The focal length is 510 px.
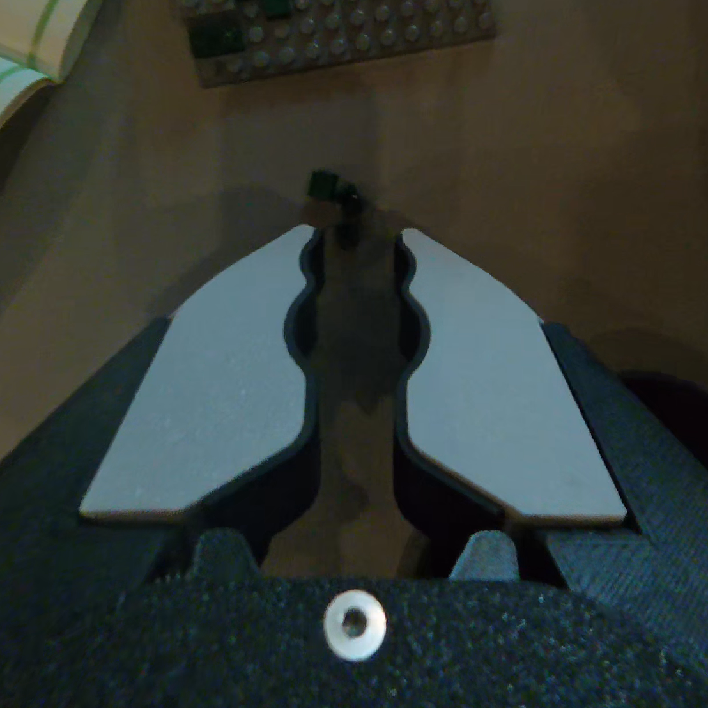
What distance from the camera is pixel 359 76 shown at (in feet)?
0.50

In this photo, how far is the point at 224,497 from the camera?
6.8 cm

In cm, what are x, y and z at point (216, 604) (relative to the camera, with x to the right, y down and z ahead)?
(-1.3, 2.3, 5.5)

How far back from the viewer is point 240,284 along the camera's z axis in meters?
0.10

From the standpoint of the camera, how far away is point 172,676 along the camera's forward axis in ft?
0.17

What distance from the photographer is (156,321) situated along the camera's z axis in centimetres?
9.4

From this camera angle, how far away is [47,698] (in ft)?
0.16

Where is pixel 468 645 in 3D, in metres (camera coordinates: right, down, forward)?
(0.011, 0.026, 0.053)

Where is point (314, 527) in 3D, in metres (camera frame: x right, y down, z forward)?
(-0.012, 0.050, 0.167)

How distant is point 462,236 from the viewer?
6.31 inches

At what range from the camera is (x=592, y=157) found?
16.0 cm

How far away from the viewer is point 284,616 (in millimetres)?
55
